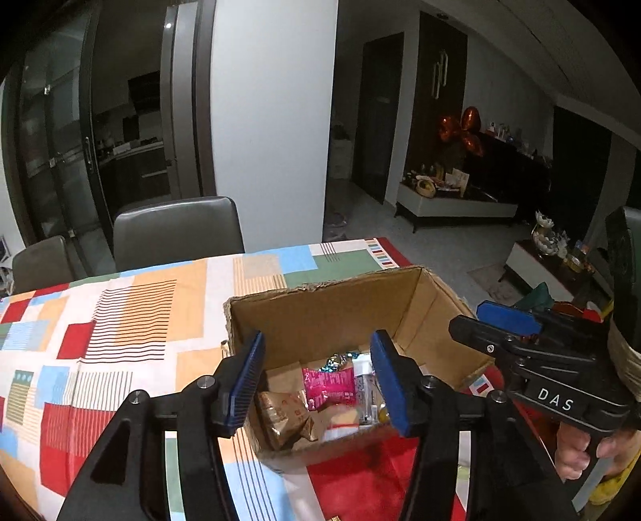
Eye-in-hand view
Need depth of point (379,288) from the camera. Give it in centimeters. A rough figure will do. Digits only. 28
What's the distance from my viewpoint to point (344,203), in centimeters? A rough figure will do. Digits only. 271
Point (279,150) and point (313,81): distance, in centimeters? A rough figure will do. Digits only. 40
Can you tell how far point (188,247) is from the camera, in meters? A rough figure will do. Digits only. 0.56
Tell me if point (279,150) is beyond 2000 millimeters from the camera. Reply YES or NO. NO
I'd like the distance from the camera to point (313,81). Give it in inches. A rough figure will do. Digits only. 37
